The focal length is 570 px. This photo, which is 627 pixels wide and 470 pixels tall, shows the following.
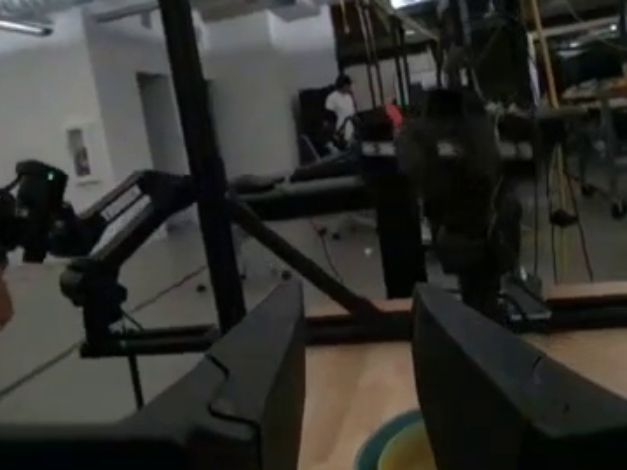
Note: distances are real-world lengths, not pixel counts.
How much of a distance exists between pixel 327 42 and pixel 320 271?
520.4 cm

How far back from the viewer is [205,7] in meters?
5.53

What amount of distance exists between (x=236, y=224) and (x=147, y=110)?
5747 mm

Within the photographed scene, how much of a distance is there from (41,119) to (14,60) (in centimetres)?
65.2

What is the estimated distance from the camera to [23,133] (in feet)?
18.73

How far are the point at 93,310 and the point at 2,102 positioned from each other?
18.709 feet

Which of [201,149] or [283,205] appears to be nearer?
[201,149]

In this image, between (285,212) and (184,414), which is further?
(285,212)

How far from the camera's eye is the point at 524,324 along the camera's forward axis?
770 millimetres

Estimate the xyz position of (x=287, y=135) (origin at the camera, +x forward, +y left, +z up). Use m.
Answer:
(5.745, 0.269, 1.014)

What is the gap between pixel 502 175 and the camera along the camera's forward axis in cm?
60.8

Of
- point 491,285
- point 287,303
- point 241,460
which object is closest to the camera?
point 241,460

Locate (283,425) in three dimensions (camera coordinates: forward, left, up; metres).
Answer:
(0.077, 0.004, -0.026)

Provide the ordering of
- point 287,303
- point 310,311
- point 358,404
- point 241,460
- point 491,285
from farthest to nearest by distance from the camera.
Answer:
point 310,311, point 491,285, point 358,404, point 287,303, point 241,460

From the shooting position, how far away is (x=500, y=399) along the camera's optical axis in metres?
0.07

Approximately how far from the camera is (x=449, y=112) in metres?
0.61

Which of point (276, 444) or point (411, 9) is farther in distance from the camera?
point (411, 9)

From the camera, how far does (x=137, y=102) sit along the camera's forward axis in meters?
6.08

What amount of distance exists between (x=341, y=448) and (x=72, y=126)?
586.0 centimetres

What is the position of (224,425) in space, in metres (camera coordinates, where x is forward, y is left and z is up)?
(0.058, 0.009, -0.019)

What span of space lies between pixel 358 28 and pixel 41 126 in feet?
11.06

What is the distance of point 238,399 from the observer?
0.211 ft

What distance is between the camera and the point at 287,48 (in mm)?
5654
